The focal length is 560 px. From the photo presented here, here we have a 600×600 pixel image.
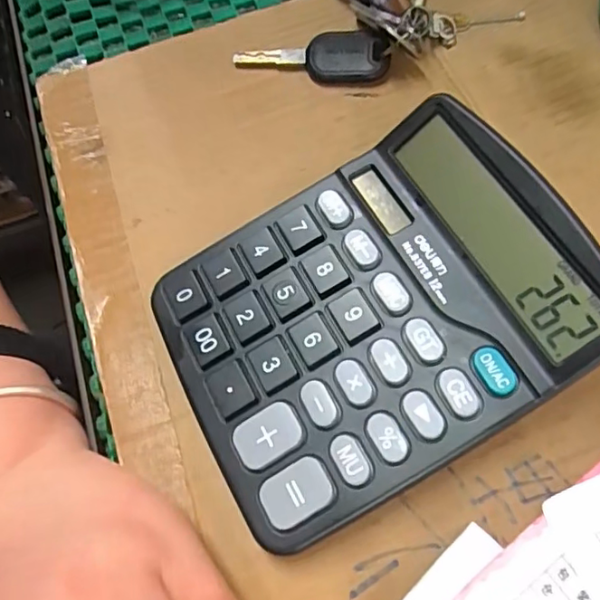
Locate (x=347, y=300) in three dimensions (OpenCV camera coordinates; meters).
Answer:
(0.018, 0.000, 0.203)

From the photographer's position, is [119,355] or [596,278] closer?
[596,278]

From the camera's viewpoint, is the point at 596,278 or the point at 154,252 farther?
the point at 154,252

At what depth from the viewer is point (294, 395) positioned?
0.20m

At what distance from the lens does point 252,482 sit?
187 millimetres

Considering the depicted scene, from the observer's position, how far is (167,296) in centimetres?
22.3

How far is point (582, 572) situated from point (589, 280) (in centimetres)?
9.0

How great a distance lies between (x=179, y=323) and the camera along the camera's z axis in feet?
0.72

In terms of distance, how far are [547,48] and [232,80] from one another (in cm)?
16.3

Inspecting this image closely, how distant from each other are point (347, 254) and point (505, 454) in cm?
9.2

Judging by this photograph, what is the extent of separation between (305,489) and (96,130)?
204mm

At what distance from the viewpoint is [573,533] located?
0.556 feet

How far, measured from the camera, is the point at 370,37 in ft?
0.90

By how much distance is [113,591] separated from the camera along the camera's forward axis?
0.15m

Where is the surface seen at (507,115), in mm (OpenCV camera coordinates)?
(98, -87, 256)

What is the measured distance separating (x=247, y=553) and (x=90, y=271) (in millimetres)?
134

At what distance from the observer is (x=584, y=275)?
0.580ft

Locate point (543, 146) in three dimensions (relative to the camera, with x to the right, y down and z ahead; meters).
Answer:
(0.113, -0.071, 0.249)

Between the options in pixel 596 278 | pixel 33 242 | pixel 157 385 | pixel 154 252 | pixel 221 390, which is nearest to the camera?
pixel 596 278

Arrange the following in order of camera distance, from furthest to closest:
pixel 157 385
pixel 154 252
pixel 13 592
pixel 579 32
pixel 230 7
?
pixel 230 7 > pixel 579 32 > pixel 154 252 > pixel 157 385 > pixel 13 592

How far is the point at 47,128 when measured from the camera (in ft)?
0.94

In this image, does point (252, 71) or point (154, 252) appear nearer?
point (154, 252)

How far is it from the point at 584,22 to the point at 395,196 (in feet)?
0.54
